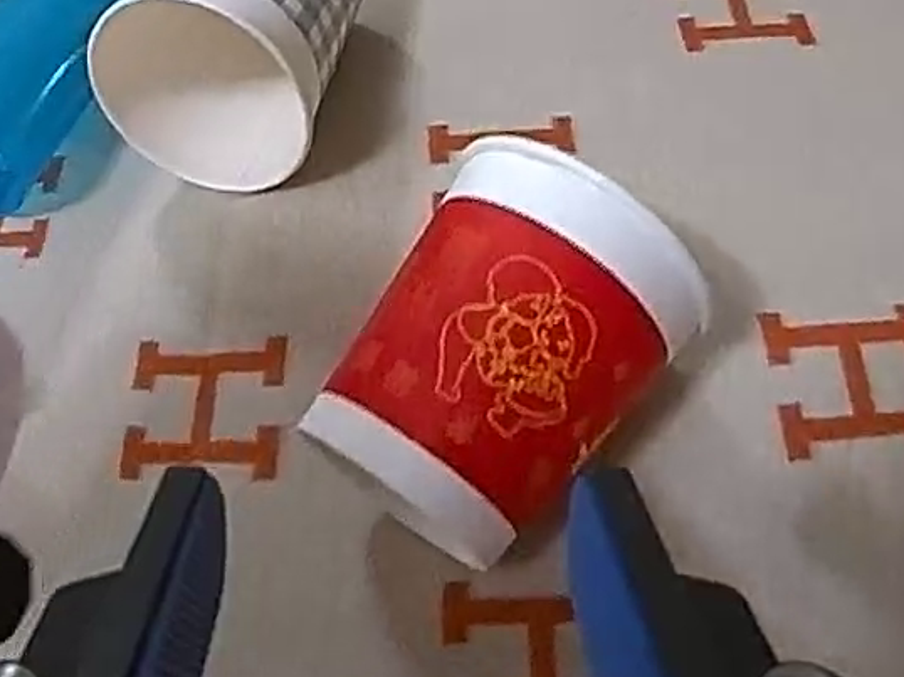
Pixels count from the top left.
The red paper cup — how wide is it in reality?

78 mm

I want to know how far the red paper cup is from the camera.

205 mm

